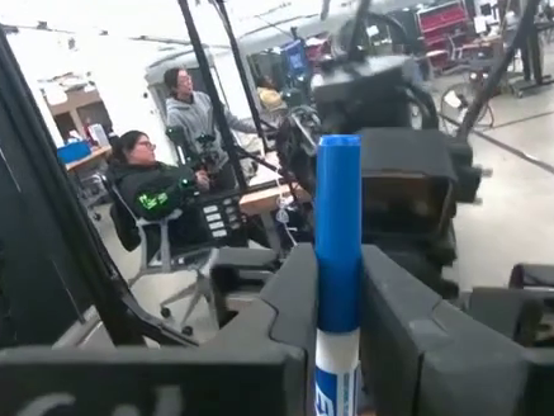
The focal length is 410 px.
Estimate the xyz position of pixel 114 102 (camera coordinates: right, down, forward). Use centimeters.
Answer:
(-180.3, -118.1, 466.2)

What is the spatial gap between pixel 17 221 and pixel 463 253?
2.756 meters

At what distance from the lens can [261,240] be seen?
79.05 inches

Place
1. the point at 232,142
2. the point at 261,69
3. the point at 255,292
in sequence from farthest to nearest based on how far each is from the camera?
the point at 261,69
the point at 232,142
the point at 255,292

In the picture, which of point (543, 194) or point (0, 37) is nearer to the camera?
point (0, 37)

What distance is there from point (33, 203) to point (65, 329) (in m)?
0.863

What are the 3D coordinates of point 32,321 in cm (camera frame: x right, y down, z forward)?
(-151.4, 70.3, 263.8)

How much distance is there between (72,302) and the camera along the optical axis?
9.758 ft

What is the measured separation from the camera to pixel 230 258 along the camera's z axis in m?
0.244

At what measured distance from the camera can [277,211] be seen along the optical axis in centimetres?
184.3

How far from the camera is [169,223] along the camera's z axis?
208.3 centimetres

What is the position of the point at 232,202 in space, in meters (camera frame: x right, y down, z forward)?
(-0.202, -0.027, 1.920)

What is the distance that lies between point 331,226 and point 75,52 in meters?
5.171

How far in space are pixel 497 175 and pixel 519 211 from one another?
0.707 meters

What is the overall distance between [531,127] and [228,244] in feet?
11.857

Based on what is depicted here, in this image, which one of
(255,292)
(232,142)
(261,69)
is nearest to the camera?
(255,292)

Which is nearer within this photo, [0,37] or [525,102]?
[0,37]

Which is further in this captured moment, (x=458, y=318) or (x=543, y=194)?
(x=543, y=194)

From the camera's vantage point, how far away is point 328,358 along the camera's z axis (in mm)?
97

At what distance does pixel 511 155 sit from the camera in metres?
3.533

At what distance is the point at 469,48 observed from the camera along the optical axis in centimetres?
461.4

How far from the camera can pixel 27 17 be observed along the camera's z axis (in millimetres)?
3938

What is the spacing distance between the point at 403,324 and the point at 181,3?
6.336 feet
